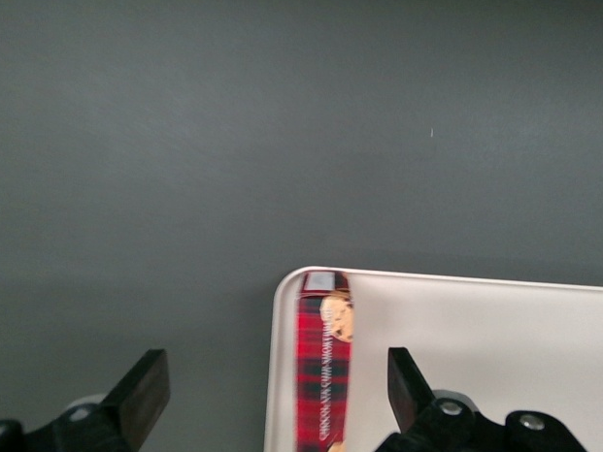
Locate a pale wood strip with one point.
pale wood strip not visible
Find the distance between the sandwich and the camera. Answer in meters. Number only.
no sandwich in this image
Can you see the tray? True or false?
true
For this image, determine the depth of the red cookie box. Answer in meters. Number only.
0.246
